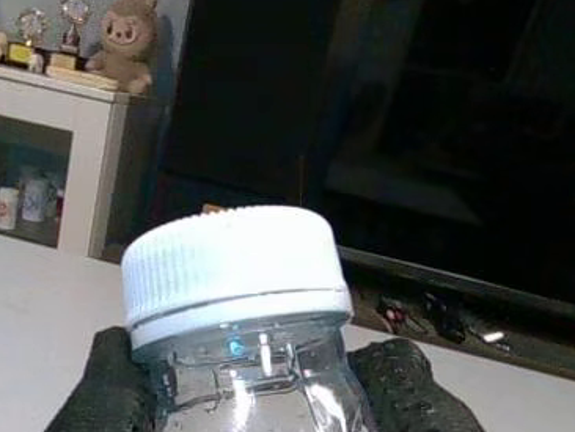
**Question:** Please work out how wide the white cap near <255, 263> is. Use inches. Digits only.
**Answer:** 0.6

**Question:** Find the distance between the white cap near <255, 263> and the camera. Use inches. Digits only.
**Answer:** 3.2

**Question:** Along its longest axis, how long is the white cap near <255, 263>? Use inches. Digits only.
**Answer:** 1.2

